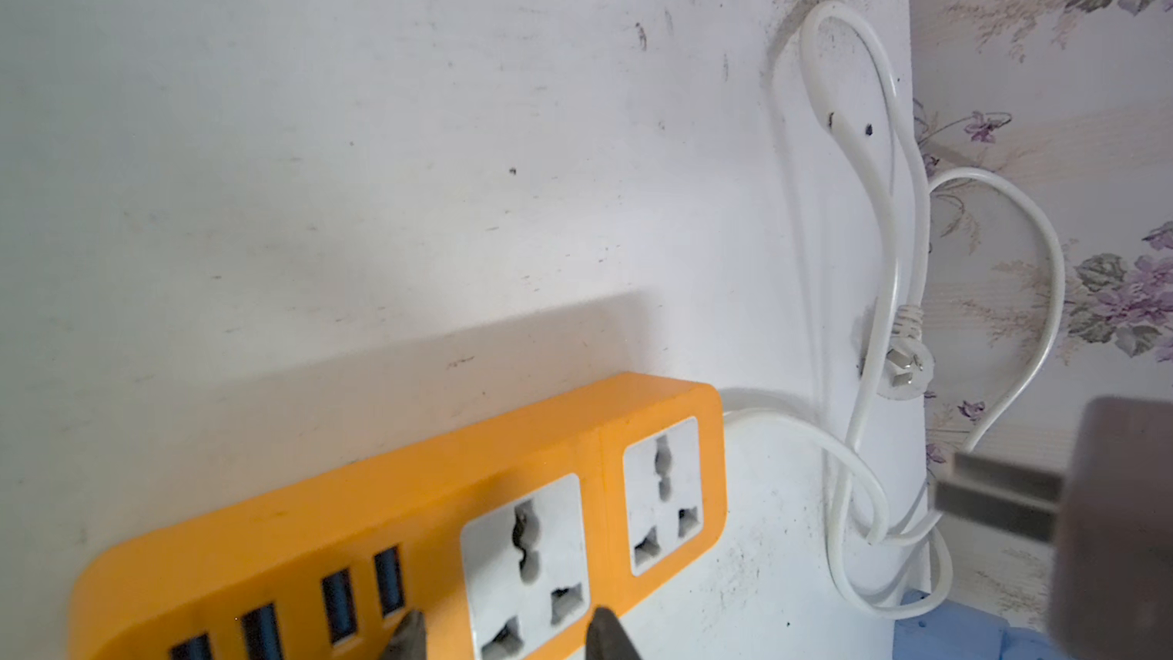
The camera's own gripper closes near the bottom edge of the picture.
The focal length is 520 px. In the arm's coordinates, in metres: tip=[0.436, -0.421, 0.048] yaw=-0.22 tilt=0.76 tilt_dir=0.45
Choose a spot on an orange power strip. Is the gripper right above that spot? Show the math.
Orange power strip: pixel (541, 514)
Where the gripper would land: (476, 608)
Offset right in the image: about 0.017 m
Offset up in the image: about 0.014 m
Image right, in the arm's axes = (cos(yaw), sin(yaw)) = (cos(-0.22), sin(-0.22)) = (0.976, -0.218)
Image up, in the arm's axes = (-sin(yaw), cos(yaw)) = (0.218, 0.976)
Move = offset right * image right + offset up * image up = 0.017 * (0.976, -0.218) + 0.014 * (0.218, 0.976) = (0.020, 0.010) m
Target = tip + move = (0.436, -0.421) + (0.020, 0.010) = (0.456, -0.411) m
Length of the move = sqrt(0.020^2 + 0.010^2) = 0.022 m
Lined up (within 0.02 m)? 0.022 >= 0.02, so no
